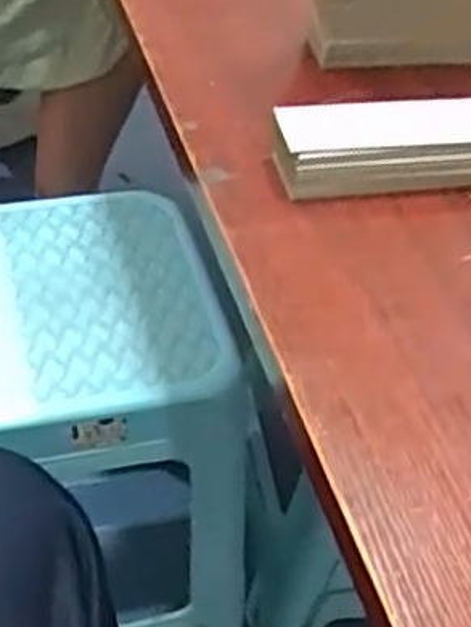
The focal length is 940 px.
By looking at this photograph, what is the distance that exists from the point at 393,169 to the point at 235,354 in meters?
0.315

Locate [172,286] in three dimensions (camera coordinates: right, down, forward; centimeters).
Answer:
(-5.1, -2.1, 76.0)

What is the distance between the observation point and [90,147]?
1610 mm

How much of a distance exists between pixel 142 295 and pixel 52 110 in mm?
933

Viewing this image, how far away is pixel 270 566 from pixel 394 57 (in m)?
0.601

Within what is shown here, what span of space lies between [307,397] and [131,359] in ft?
1.262

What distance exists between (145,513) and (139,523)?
17 millimetres

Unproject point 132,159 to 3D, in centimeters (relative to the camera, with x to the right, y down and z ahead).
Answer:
(-13.7, -20.2, 125.1)

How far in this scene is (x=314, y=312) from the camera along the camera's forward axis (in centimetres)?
36.2

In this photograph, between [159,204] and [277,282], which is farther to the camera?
[159,204]

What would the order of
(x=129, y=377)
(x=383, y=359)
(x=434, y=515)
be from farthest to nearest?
(x=129, y=377)
(x=383, y=359)
(x=434, y=515)

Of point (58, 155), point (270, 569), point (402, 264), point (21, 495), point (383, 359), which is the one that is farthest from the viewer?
point (58, 155)

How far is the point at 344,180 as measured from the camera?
0.408m

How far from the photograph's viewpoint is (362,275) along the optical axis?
0.380 m

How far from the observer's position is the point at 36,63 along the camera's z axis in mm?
1112

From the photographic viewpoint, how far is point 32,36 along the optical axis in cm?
107.4

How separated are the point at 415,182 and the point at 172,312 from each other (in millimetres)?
352

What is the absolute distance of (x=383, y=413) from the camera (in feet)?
1.081

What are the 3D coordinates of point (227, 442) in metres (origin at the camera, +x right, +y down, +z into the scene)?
(-0.007, 0.102, 0.737)

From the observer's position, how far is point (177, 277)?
76.9 cm

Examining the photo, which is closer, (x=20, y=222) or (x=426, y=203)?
(x=426, y=203)

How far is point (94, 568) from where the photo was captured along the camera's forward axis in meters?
0.438
